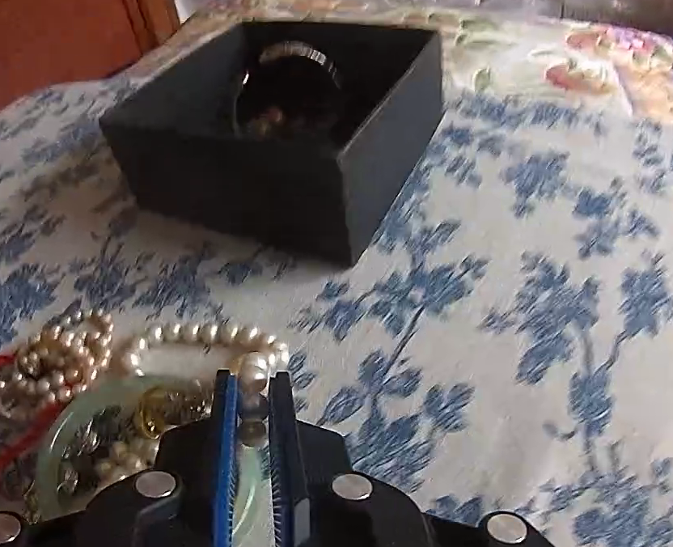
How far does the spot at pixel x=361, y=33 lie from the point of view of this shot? The camera is 247 mm from the spot at pixel x=361, y=33.
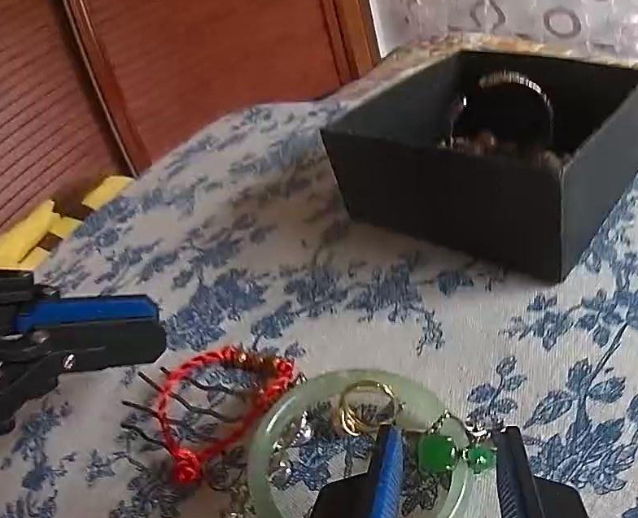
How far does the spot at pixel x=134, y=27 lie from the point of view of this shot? The camera is 884 mm from the spot at pixel x=134, y=27.
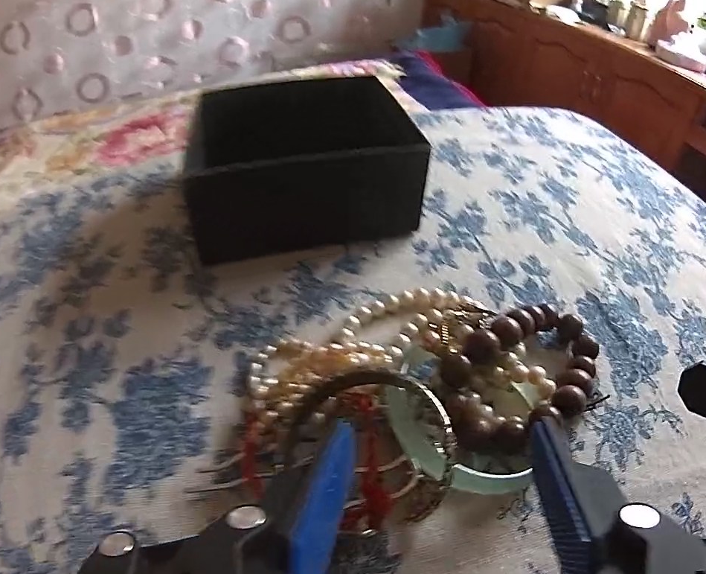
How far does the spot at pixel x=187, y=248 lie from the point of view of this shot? The camera is 253 mm from the spot at pixel x=187, y=248.
